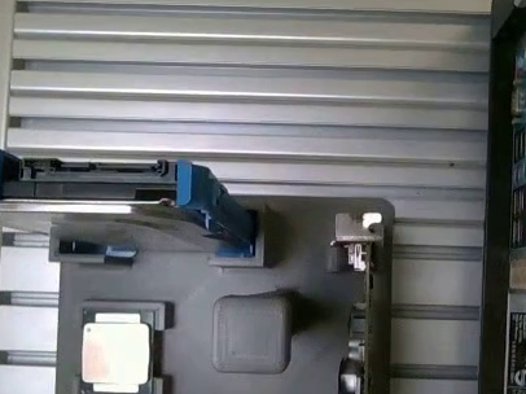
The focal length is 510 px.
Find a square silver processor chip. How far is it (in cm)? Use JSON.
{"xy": [115, 347], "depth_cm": 31.4}
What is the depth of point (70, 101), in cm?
34.4
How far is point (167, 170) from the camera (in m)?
0.184
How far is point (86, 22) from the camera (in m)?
0.347
